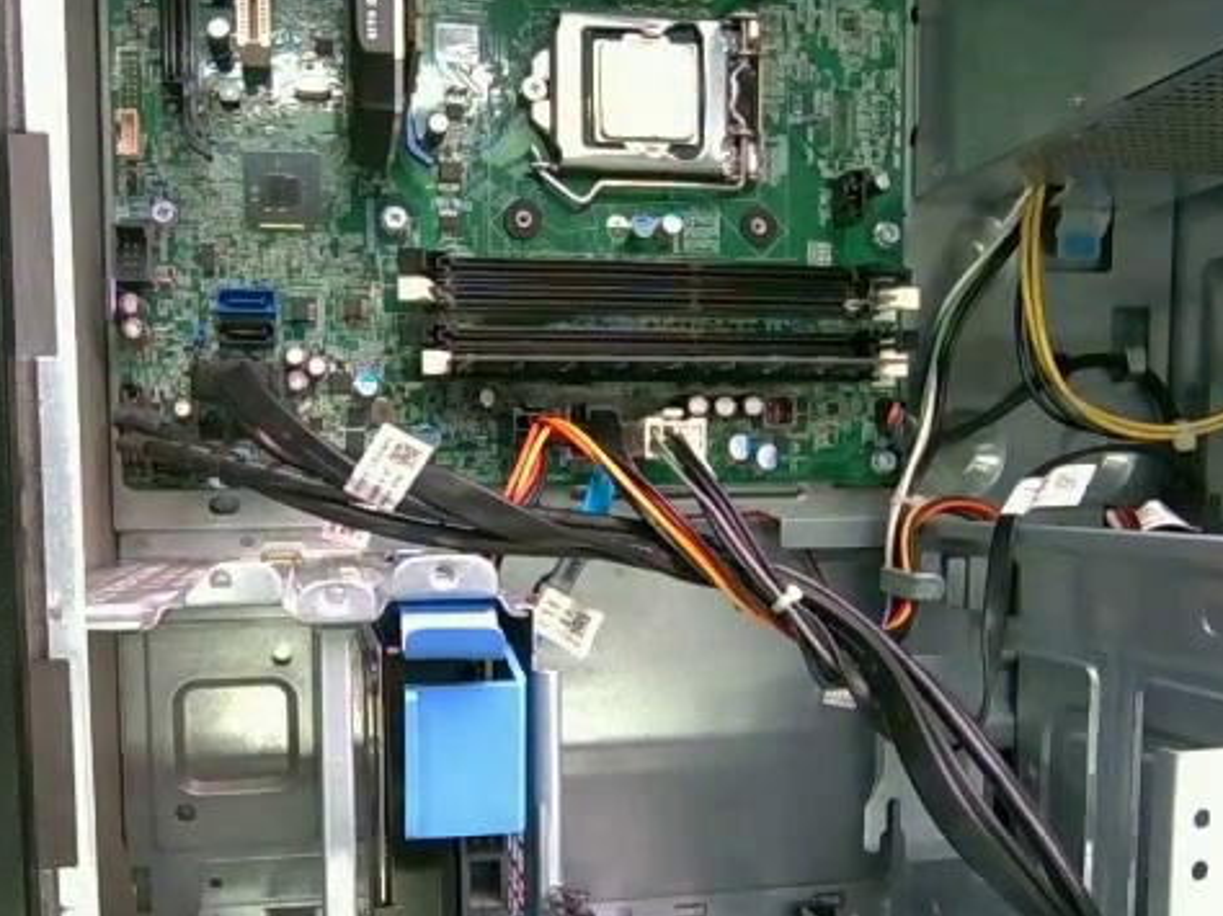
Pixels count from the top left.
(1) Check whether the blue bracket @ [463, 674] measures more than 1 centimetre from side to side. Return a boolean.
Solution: true
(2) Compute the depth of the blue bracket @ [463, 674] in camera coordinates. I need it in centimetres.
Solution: 17.5 centimetres
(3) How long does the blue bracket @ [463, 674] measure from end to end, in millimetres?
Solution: 40 millimetres
